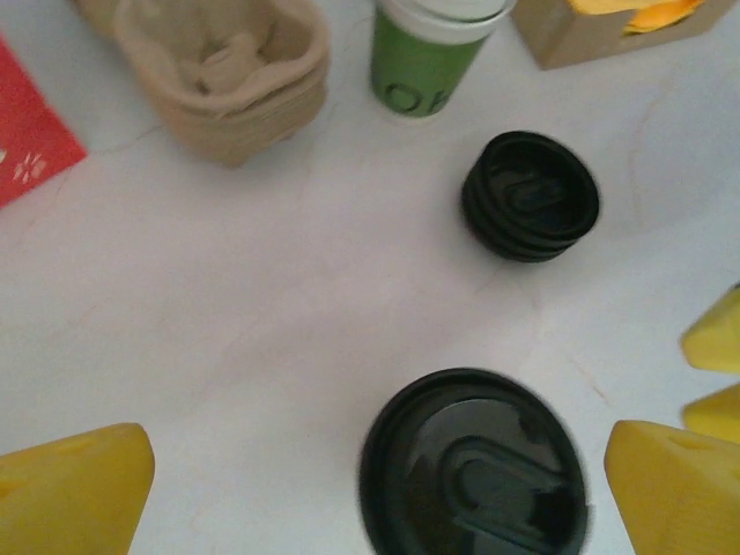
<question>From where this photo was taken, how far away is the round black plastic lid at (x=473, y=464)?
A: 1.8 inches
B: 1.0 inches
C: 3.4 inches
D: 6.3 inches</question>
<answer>D</answer>
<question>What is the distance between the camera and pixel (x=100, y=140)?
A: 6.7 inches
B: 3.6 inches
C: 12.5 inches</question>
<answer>C</answer>
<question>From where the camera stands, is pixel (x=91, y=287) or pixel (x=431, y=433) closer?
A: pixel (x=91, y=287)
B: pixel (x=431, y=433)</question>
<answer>B</answer>
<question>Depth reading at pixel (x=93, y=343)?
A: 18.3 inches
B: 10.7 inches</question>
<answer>B</answer>
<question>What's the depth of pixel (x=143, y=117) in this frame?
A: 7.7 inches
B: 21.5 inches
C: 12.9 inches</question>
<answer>C</answer>
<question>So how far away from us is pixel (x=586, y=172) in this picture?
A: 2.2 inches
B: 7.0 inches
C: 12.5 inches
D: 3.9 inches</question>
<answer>C</answer>
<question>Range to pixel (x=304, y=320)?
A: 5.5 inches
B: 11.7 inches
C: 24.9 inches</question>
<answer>B</answer>
